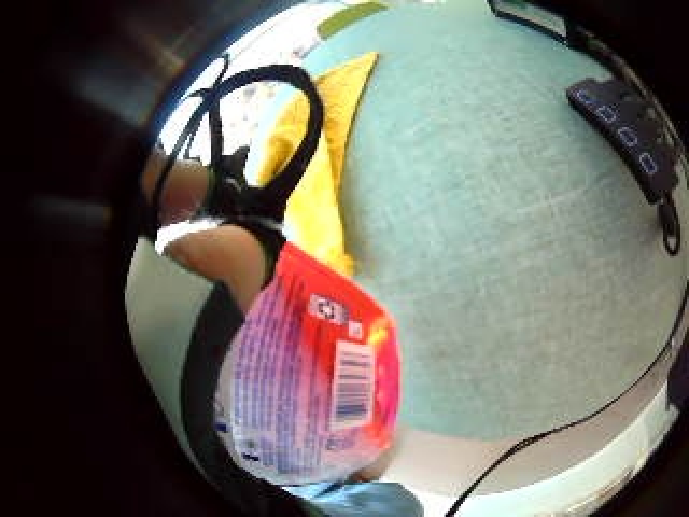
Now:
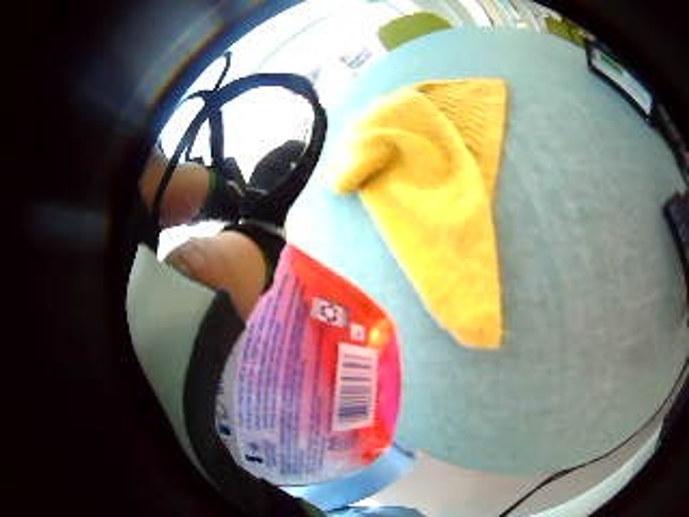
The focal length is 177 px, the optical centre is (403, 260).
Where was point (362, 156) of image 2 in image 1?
[267, 153]
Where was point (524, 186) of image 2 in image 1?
[369, 135]
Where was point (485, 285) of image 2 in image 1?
[329, 226]
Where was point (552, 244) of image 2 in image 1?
[391, 176]
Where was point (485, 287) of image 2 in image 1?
[329, 227]
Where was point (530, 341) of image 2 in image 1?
[388, 274]
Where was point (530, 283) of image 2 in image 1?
[375, 216]
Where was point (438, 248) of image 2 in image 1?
[305, 208]
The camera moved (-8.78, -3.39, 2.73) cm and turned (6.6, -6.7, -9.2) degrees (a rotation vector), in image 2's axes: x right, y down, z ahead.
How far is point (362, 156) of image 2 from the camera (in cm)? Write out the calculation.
Same point in image 1: (267, 153)
Lens distortion: too large to triangulate
Depth by eye: about 15.3 cm
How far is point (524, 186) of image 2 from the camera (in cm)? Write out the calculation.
Same point in image 1: (369, 135)
Lens distortion: too large to triangulate
Depth by eye: about 10.5 cm
